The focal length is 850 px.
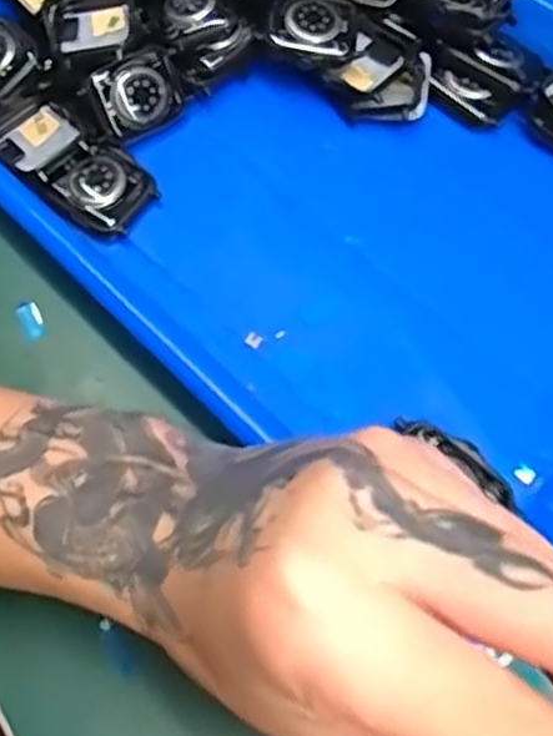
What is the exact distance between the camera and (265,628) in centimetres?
17.9

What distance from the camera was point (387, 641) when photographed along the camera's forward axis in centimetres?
17.8

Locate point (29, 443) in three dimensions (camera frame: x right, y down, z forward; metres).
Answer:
(-0.072, 0.021, 0.256)

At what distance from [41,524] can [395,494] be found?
10.4cm

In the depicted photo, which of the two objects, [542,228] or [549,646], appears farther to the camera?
[542,228]

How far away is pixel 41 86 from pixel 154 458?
20.3 centimetres

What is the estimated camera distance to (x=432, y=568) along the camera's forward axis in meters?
0.183

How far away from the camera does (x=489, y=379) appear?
1.158ft

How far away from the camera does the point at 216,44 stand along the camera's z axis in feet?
1.194

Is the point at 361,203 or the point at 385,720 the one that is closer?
the point at 385,720

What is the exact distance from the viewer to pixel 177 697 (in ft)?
1.014

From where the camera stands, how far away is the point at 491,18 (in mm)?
367

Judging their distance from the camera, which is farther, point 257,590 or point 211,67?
point 211,67

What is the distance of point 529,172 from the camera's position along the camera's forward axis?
377 mm

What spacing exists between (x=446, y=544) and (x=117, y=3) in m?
0.282

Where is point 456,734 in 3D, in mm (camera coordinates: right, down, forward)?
(30, 61, 176)

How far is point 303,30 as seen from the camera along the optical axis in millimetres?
360

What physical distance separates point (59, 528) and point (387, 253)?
190 millimetres

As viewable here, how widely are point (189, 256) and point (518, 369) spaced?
137mm

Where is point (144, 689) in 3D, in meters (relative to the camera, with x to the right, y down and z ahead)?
(-0.045, 0.100, 0.308)

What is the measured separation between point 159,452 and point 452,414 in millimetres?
138
